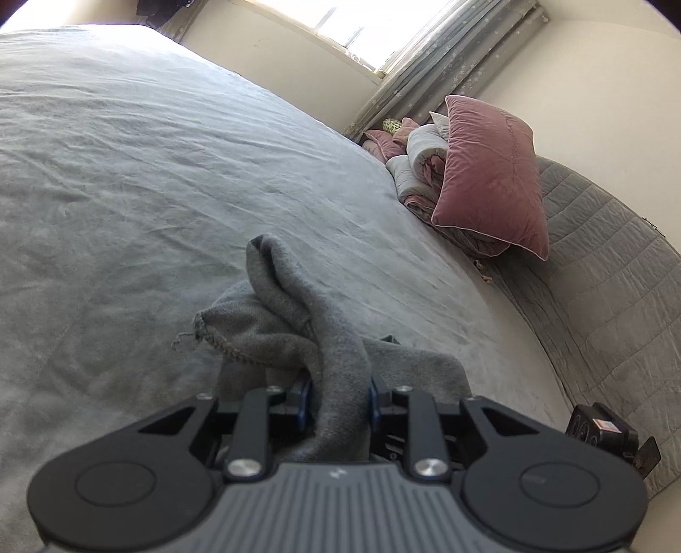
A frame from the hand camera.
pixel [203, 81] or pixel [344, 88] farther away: pixel [344, 88]
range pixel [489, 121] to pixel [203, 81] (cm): 98
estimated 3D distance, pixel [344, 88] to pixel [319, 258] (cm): 233
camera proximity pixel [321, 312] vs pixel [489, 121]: pixel [321, 312]
